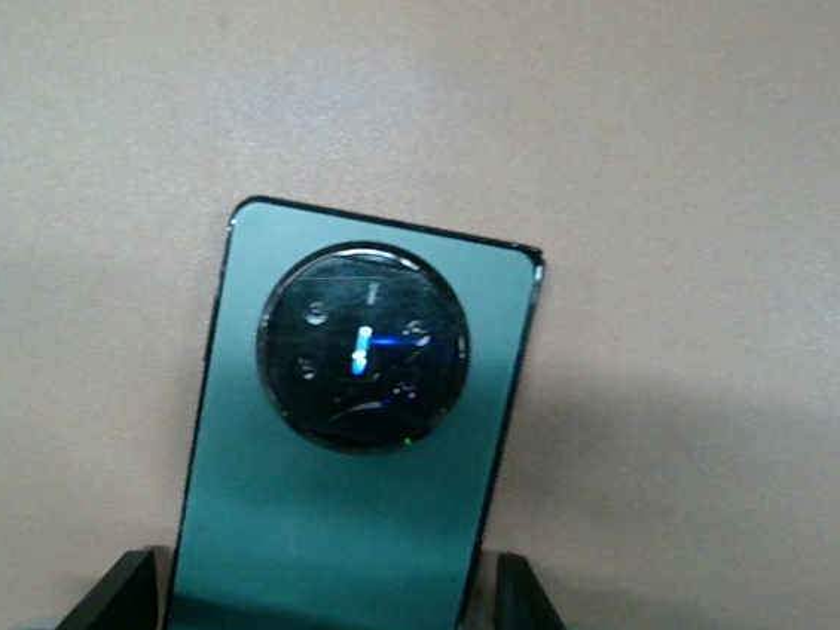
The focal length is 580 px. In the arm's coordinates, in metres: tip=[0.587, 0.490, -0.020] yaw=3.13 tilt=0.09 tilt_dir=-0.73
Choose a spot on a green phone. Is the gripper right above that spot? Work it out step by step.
Green phone: pixel (335, 491)
Where the gripper would land: (330, 568)
Offset right in the picture ≈ 0.006 m
Offset up in the picture ≈ 0.030 m
Picture right, in the arm's axes = (cos(yaw), sin(yaw)) = (cos(3.13), sin(3.13)) = (-1.000, 0.012)
Picture up, in the arm's axes = (-sin(yaw), cos(yaw)) = (-0.012, -1.000)
Move = offset right · picture right + offset up · picture up = 0.006 · (-1.000, 0.012) + 0.030 · (-0.012, -1.000) = (-0.006, -0.030) m
Target = tip + move = (0.587, 0.490) + (-0.006, -0.030) = (0.581, 0.460) m
Distance to move = √((-0.006)² + (-0.030)²) = 0.031 m
Lined up (within 0.02 m)? 0.031 ≥ 0.02, so no
